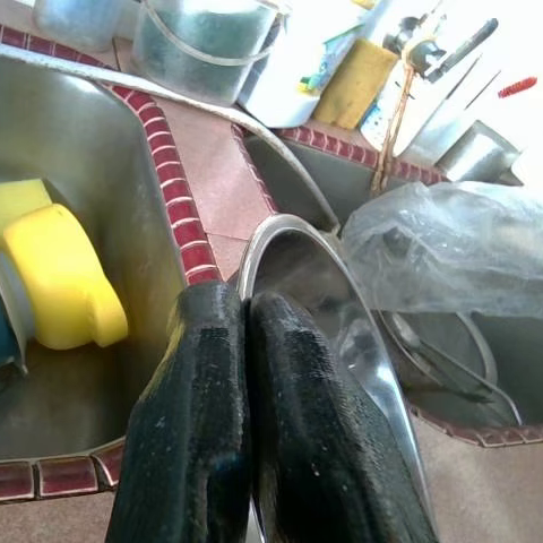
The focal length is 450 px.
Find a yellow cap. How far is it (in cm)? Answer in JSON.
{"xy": [78, 310], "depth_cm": 29.3}
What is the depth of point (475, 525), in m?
0.204
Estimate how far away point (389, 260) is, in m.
0.494
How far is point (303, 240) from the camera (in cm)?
15.3
